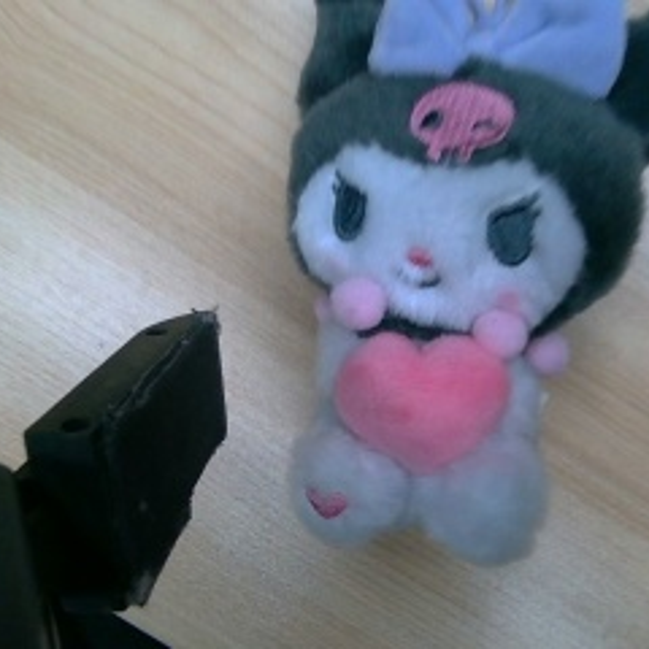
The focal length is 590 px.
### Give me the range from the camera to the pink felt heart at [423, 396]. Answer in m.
0.103 meters.

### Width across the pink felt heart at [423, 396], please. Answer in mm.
28 millimeters.

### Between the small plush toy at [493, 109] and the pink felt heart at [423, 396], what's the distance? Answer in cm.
5.3 centimeters.

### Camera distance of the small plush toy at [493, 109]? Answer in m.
0.107 meters.

